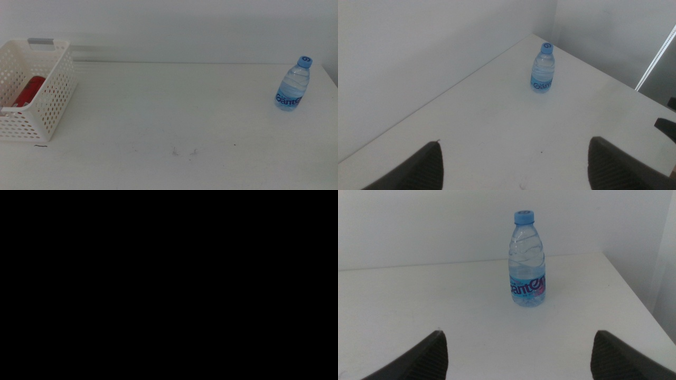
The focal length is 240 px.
Prompt: Compare the point at (x=397, y=278) with the bottle seen at (x=526, y=261): which one is closer to the camera?
Response: the bottle seen at (x=526, y=261)

Prompt: ok so the point at (x=671, y=286) and the point at (x=503, y=319), which one is further away from the camera in this shot
Response: the point at (x=671, y=286)

Prompt: is the point at (x=608, y=199) nearer to camera compared to the point at (x=382, y=349)
True or false?
Response: false

Prompt: does the point at (x=462, y=242) exceed 1200 millimeters in distance from the camera
True or false?
Response: false

Prompt: How far back from the lens is the point at (x=461, y=333)?
Response: around 393 millimeters

